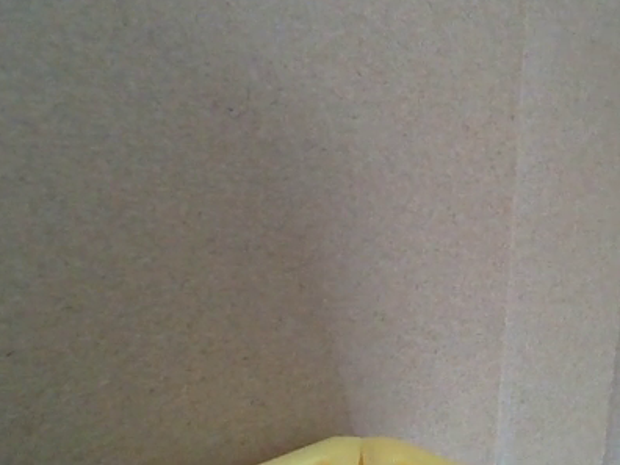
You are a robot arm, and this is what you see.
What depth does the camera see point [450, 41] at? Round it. ~4 inches
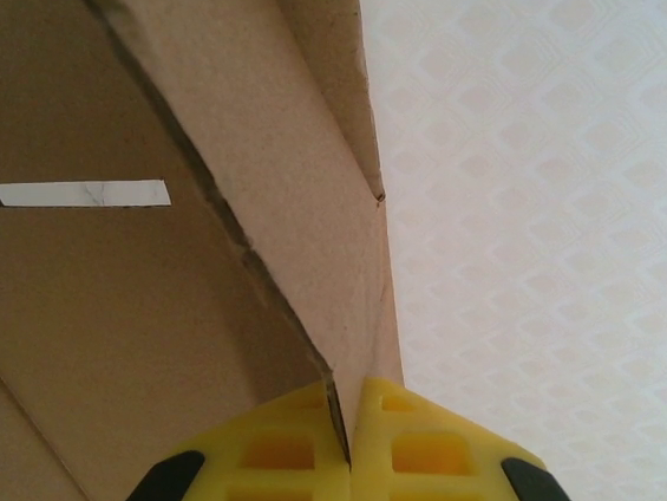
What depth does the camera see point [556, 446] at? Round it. ~23 inches
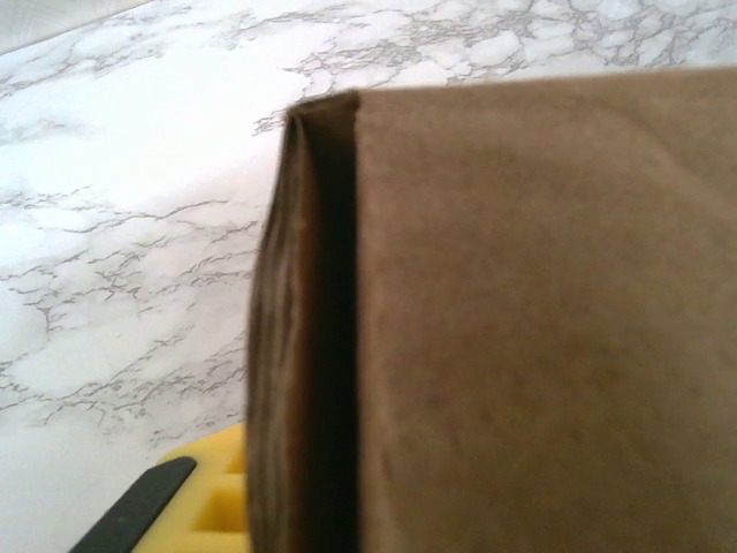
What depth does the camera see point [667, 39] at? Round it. ~11 inches
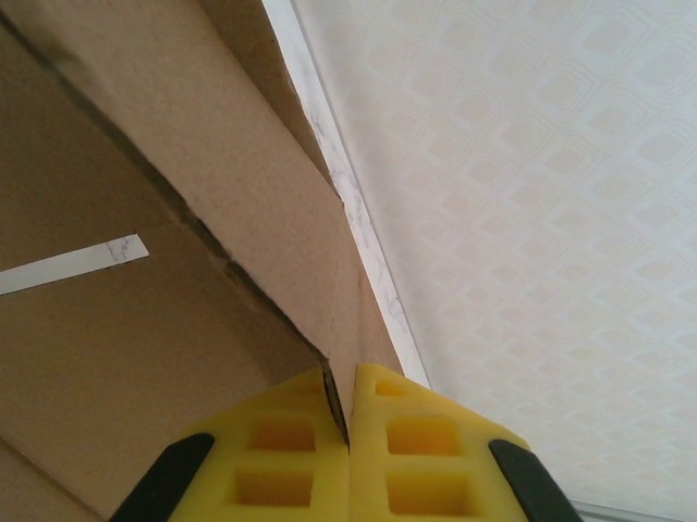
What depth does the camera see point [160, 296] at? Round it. ~6 inches
